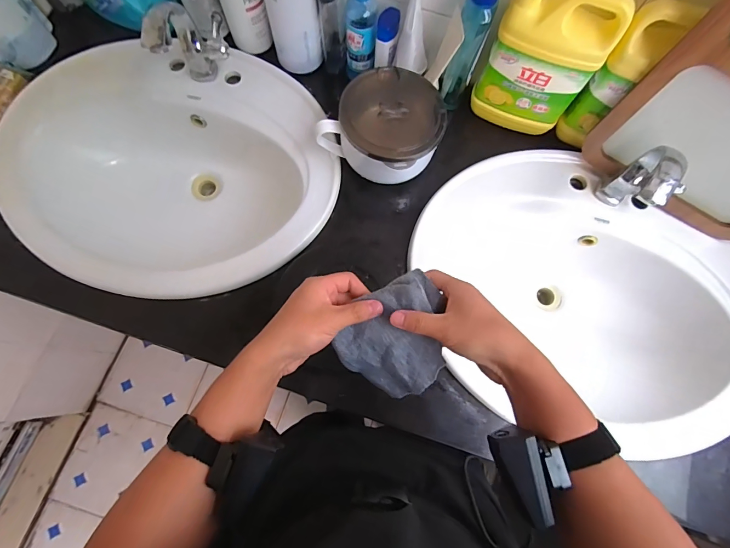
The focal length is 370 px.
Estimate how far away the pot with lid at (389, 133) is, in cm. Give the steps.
Opposite edges: (424, 77), (355, 171)
True size ≈ 18.1 cm
Size in pixels = sqrt((424 - 355)^2 + (171 - 77)^2) = 117 px
Depth = focal length * true size / size in pixels = 370 * 18.1 / 117 = 57.2 cm
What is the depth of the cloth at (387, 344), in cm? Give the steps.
Opposite edges: (401, 275), (401, 398)
True size ≈ 12.6 cm
Size in pixels = 398 - 275 = 123 px
Depth = focal length * true size / size in pixels = 370 * 12.6 / 123 = 37.9 cm
